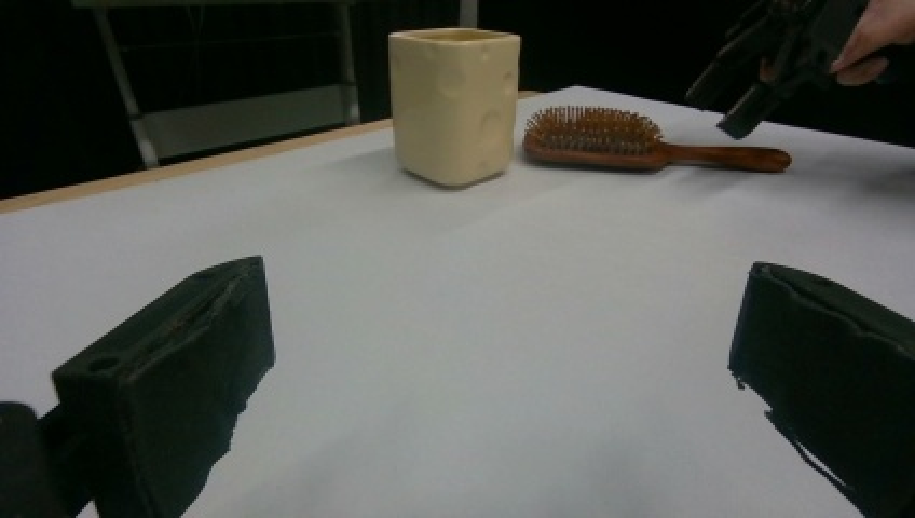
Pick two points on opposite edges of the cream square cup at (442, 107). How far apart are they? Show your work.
Actual size: about 9.9 cm
Edges: (391, 107), (514, 107)
Size in pixels = 514 - 391 = 123 px
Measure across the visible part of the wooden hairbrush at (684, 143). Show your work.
Actual size: about 23.4 cm
Edges: (528, 130), (786, 153)
Size in pixels = sqrt((786 - 528)^2 + (153 - 130)^2) = 259 px
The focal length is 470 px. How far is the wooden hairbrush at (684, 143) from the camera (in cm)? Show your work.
Distance = focal length * actual size / size in pixels = 470 * 23.4 / 259 = 42.5 cm
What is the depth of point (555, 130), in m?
0.425
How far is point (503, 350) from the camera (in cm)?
22.1
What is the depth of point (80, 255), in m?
0.290
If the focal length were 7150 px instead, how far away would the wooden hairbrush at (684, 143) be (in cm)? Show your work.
Distance = focal length * actual size / size in pixels = 7150 * 23.4 / 259 = 646.0 cm
